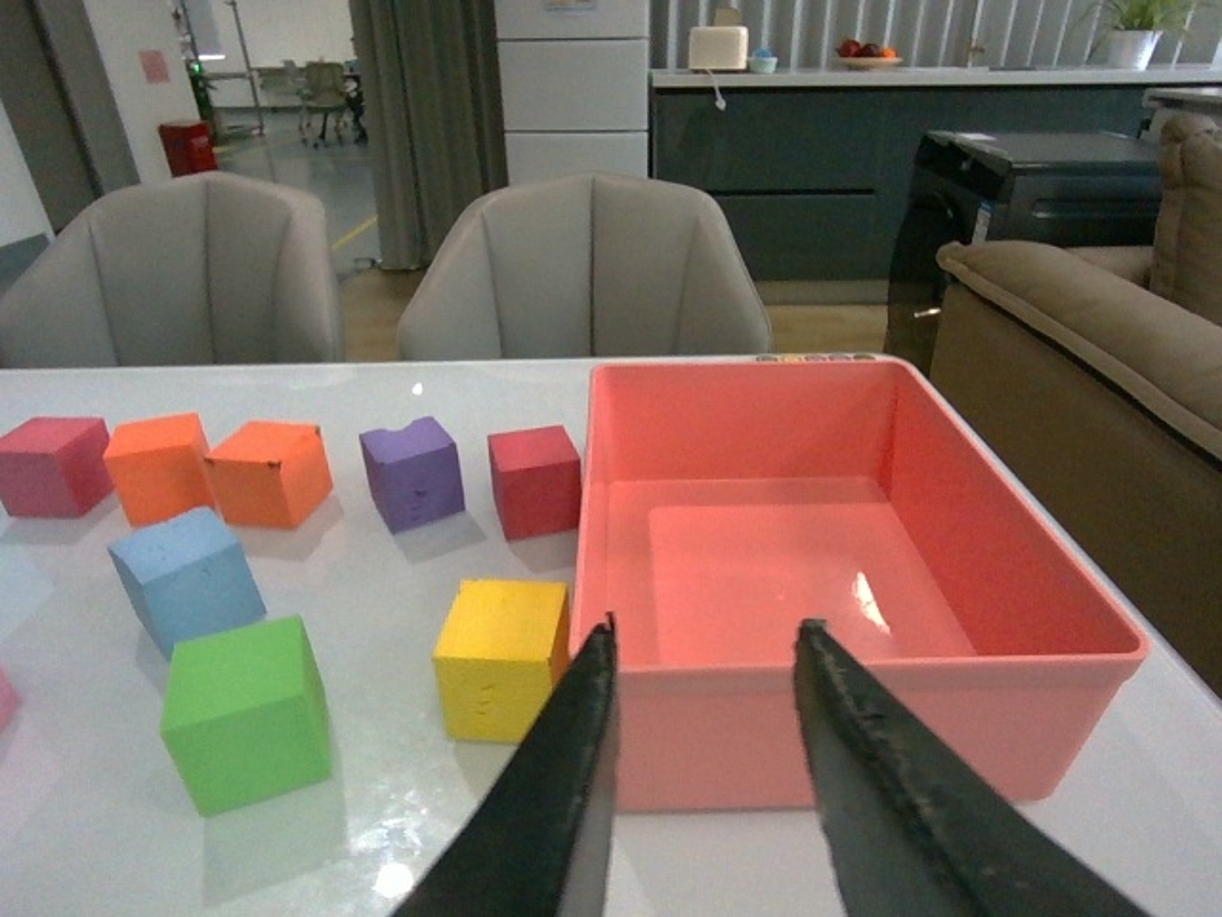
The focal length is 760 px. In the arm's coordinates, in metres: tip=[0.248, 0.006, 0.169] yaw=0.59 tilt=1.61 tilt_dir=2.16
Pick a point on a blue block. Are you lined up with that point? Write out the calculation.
Blue block: at (184, 572)
Where the gripper would land if lowered straight down: below the picture
Gap right in the picture ≈ -0.265 m
Gap up in the picture ≈ 0.285 m
Picture right, in the arm's axes = (cos(yaw), sin(yaw)) = (cos(0.59), sin(0.59)) = (0.831, 0.556)
Picture up, in the arm's axes = (-sin(yaw), cos(yaw)) = (-0.556, 0.831)
Move = gap right × picture right + gap up × picture up = -0.265 × (0.831, 0.556) + 0.285 × (-0.556, 0.831) = (-0.379, 0.089) m
Goal = tip + move = (0.248, 0.006) + (-0.379, 0.089) = (-0.131, 0.095) m
Length of the move = √((-0.379)² + 0.089²) = 0.389 m
Lined up (within 0.02 m)? 0.389 ≥ 0.02, so no
